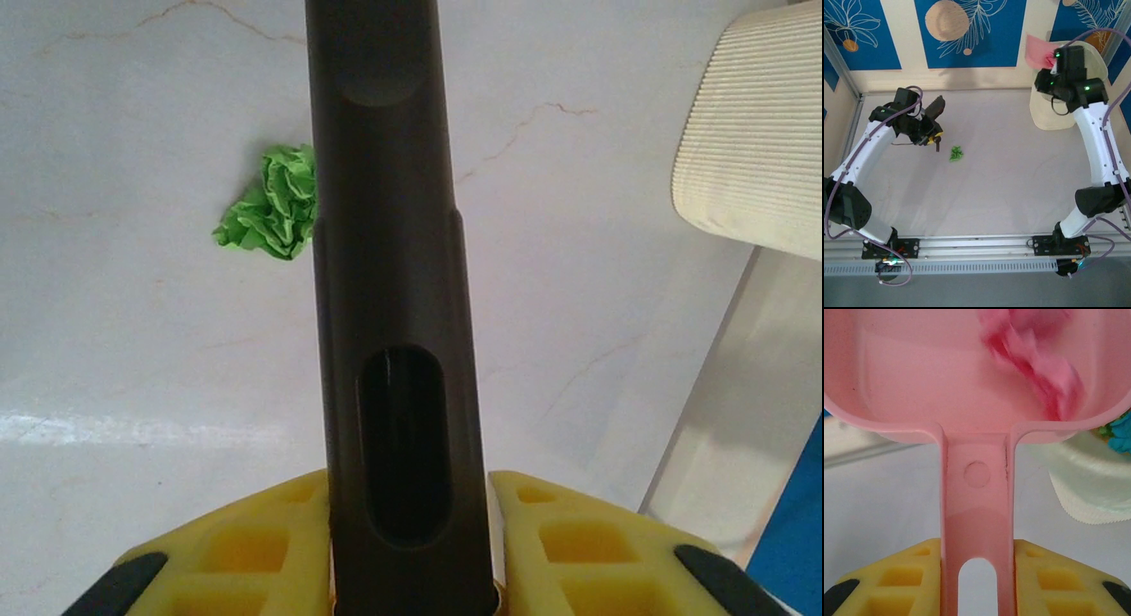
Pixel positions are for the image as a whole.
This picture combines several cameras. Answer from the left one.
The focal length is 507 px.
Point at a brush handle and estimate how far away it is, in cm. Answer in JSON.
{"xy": [392, 255], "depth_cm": 7.3}
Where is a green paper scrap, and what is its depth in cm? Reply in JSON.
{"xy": [273, 205], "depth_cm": 25.4}
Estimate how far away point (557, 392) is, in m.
0.489
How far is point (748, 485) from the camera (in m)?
0.669
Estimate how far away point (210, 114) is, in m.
0.239
